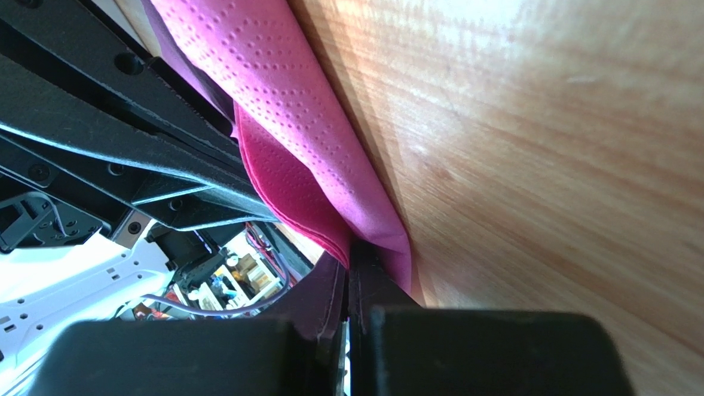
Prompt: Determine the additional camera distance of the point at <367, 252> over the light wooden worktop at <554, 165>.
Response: 7.4 centimetres

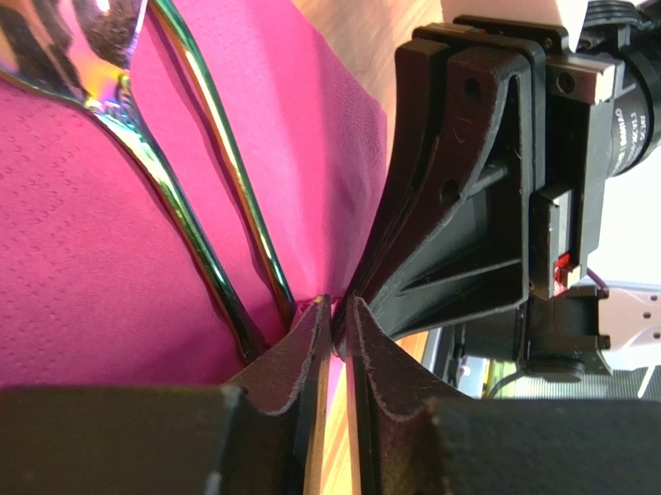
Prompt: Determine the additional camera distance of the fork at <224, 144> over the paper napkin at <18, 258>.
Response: 4.1 centimetres

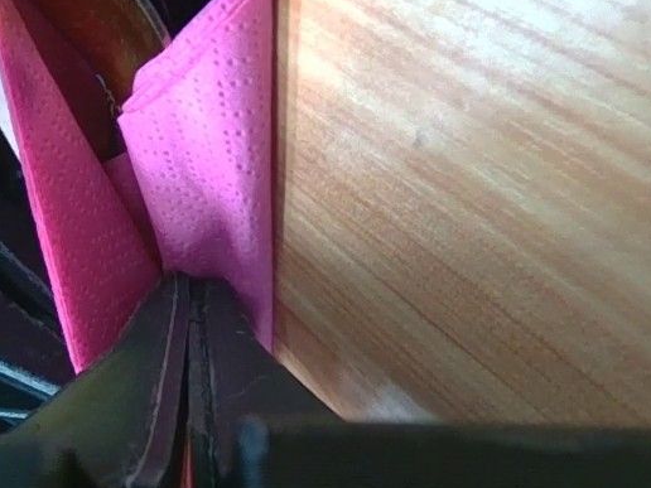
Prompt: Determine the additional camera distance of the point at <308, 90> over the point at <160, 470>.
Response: 3.4 centimetres

